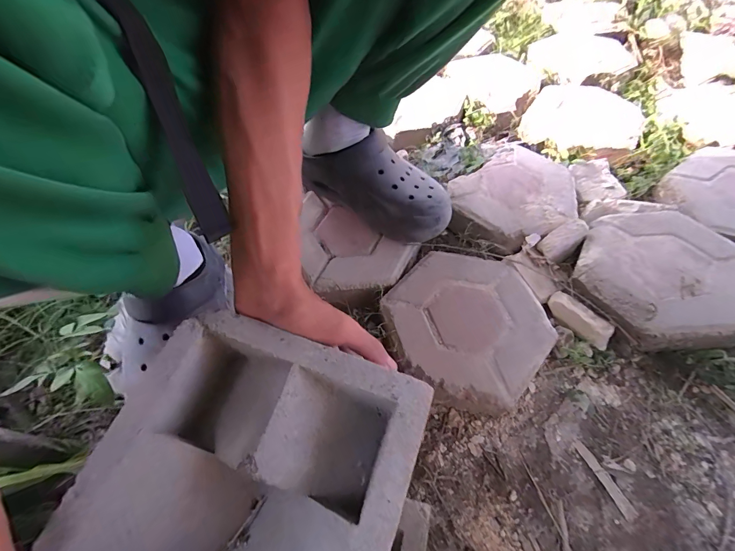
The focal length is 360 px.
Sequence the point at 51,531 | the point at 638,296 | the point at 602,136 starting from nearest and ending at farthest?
the point at 51,531 < the point at 638,296 < the point at 602,136

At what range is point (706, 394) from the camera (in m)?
0.444

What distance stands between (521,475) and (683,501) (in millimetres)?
166

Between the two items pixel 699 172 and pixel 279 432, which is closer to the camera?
pixel 279 432

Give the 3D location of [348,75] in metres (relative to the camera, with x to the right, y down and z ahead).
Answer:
(-0.020, -0.206, 0.376)

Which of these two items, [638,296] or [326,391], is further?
[638,296]

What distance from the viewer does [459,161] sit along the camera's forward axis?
2.206 ft

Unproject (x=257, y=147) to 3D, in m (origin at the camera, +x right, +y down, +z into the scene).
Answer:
(-0.085, -0.099, 0.282)

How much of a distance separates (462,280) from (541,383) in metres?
0.164

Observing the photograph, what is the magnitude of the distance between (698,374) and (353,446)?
0.451 meters

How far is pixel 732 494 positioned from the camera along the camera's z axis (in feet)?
1.276

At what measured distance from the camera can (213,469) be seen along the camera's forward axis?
27.1 cm

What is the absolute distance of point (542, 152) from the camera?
2.185 feet

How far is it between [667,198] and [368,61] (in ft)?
1.719

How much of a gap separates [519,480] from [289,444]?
0.979 ft

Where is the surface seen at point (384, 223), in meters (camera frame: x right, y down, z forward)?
(0.024, -0.074, 0.522)

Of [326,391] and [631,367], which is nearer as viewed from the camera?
[326,391]

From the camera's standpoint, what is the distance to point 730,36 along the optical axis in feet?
2.746

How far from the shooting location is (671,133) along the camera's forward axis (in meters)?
0.626

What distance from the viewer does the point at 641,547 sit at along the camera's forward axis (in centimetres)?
37.2

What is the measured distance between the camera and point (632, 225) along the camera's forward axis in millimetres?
525

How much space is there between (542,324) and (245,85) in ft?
1.339

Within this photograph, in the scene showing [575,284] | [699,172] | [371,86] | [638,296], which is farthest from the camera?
[699,172]
